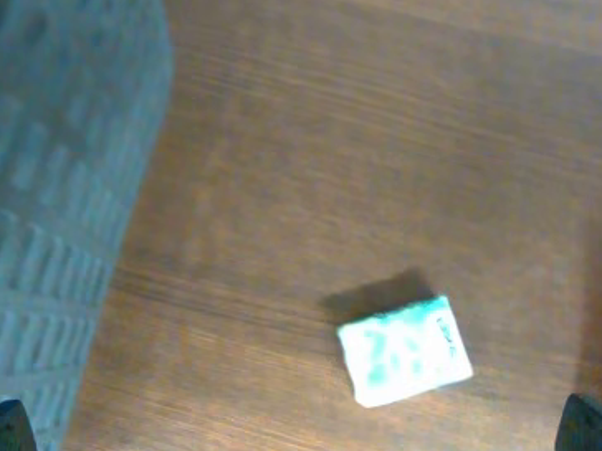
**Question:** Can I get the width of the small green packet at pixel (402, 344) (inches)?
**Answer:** 2.1 in

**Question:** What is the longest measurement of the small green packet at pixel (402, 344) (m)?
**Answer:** 0.075 m

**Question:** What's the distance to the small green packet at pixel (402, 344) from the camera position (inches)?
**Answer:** 13.5 in

